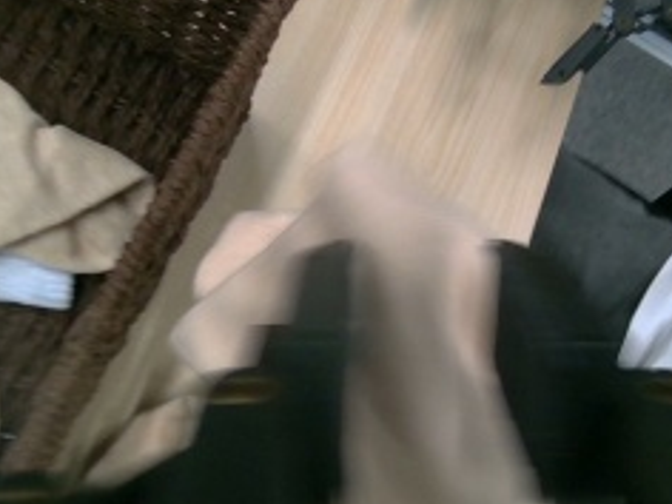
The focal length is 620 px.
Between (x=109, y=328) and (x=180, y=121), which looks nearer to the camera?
(x=109, y=328)

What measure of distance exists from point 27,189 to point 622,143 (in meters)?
1.28

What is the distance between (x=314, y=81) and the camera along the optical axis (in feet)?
1.11

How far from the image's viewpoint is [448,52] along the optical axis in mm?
369

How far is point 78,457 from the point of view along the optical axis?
0.27 m

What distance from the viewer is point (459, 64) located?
0.37 m

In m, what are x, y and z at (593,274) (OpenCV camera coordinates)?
(0.185, 0.016, 0.435)

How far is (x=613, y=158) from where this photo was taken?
1.27 metres

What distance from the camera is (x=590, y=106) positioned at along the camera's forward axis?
1277mm

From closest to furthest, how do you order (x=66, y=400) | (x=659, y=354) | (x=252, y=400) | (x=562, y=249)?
(x=252, y=400) < (x=66, y=400) < (x=659, y=354) < (x=562, y=249)

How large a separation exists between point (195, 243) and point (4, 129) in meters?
0.09

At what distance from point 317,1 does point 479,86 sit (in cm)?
10.8

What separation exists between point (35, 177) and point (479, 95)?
0.807 feet

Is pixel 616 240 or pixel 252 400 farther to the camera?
pixel 616 240

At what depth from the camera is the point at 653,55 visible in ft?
4.44

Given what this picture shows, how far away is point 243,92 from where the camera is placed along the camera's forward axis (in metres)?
0.21

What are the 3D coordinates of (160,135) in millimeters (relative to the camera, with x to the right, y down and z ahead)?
(-84, -56, 302)
